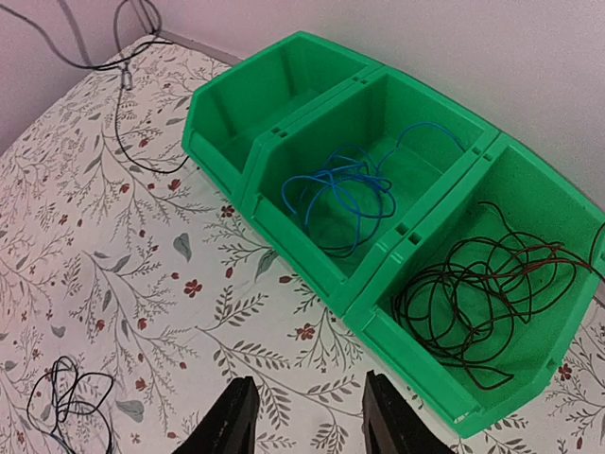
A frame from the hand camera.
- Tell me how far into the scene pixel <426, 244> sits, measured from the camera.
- Its depth is about 7.6 inches.
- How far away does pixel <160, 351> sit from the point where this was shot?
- 9.6 inches from the camera.
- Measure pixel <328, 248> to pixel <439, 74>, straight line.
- Straight line: 7.2 inches.
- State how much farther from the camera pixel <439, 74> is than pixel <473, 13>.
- Around 2.7 inches, I think.
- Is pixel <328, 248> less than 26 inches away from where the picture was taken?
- Yes.
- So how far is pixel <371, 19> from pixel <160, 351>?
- Roughly 13.9 inches in a straight line.
